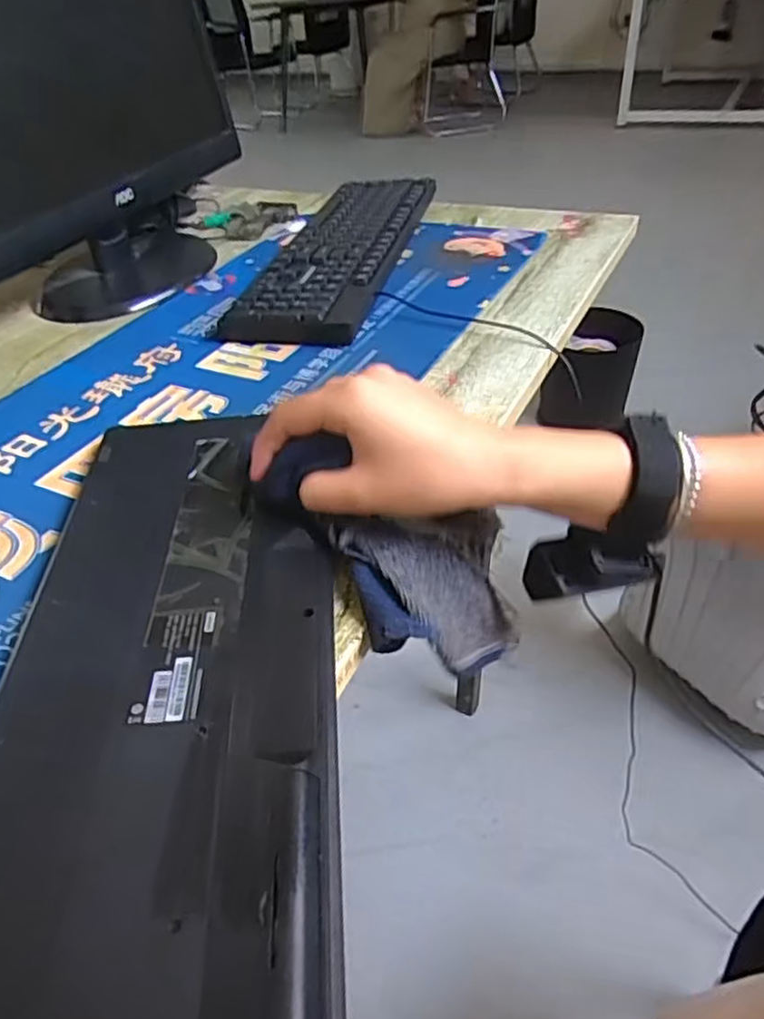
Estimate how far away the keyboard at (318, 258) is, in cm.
71.9
